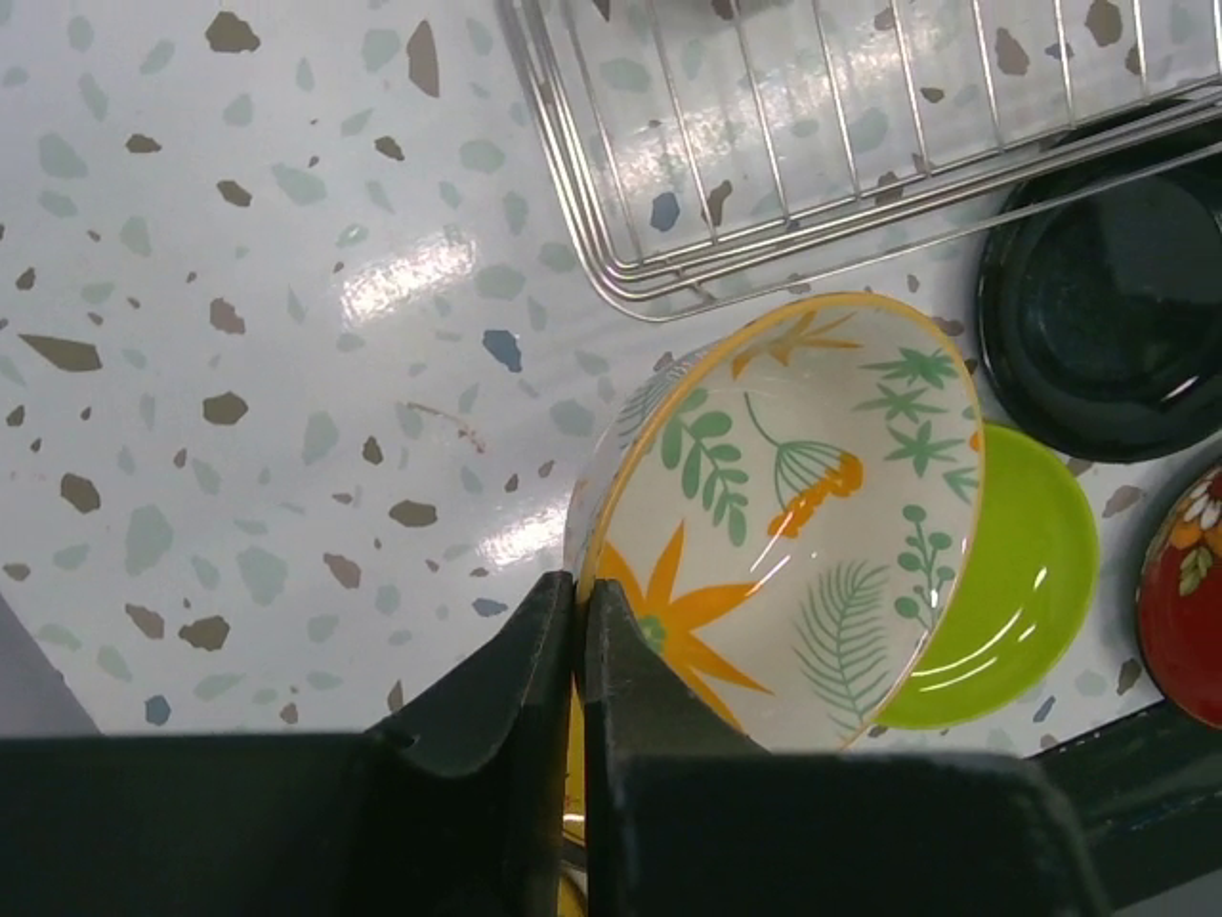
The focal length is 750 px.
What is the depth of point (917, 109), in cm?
30.8
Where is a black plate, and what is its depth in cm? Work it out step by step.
Pixel: (1100, 287)
Endpoints: (1099, 193), (1099, 459)
Size in pixels = 459 - 193 = 266 px
Real size ≈ 11.5 cm
Distance = focal length × real size / size in pixels = 750 × 11.5 / 266 = 32.4 cm
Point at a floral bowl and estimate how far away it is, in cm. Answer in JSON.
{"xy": [778, 495], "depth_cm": 21.1}
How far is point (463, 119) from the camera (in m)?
0.299
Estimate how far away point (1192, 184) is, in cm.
31.4
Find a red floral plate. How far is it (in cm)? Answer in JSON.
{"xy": [1180, 574], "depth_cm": 35.8}
